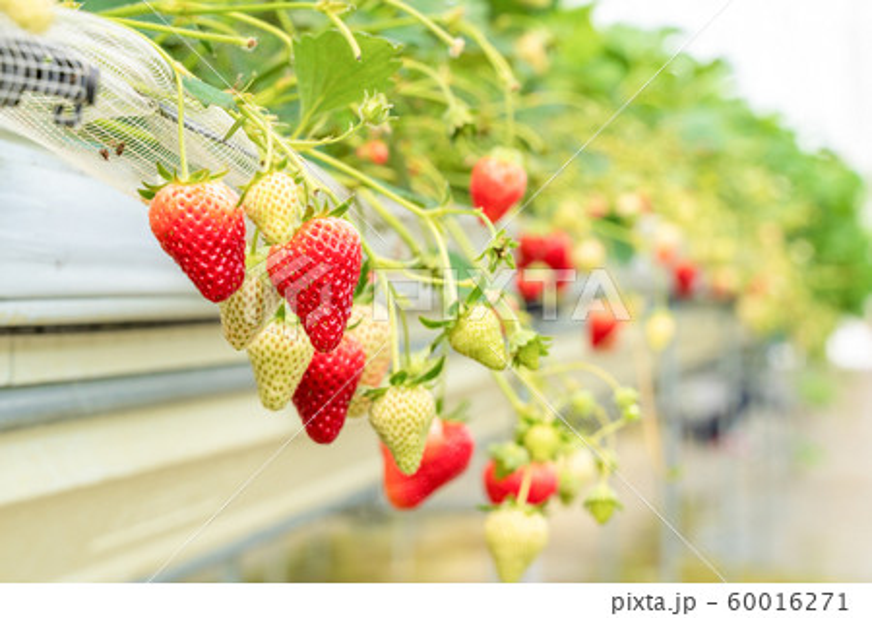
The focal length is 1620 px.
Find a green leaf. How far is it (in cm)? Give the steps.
Pixel: (342, 70)
Edges: (299, 82), (398, 53)
Size in the image = sqrt((398 - 299)^2 + (82 - 53)^2) = 103 px
Real size: about 3.6 cm
Distance from the camera = focal length * real size / size in the image = 1620 * 3.6 / 103 = 56.6 cm
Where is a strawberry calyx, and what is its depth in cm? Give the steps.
Pixel: (177, 179)
Edges: (138, 190), (227, 171)
Size in the image = sqrt((227 - 138)^2 + (190 - 171)^2) = 91 px
Real size: about 3.0 cm
Distance from the camera = focal length * real size / size in the image = 1620 * 3.0 / 91 = 53.4 cm
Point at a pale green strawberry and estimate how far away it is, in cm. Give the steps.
Pixel: (373, 351)
Edges: (363, 415), (371, 305)
Size in the image = sqrt((371 - 363)^2 + (415 - 305)^2) = 110 px
Real size: about 4.1 cm
Distance from the camera = focal length * real size / size in the image = 1620 * 4.1 / 110 = 60.4 cm
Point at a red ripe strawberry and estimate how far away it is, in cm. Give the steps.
Pixel: (318, 278)
Edges: (318, 217), (320, 351)
Size in the image = sqrt((320 - 318)^2 + (351 - 217)^2) = 134 px
Real size: about 4.3 cm
Distance from the camera = focal length * real size / size in the image = 1620 * 4.3 / 134 = 52.0 cm
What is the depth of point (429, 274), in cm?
62.5
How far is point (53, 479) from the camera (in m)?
0.679
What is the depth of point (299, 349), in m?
0.548
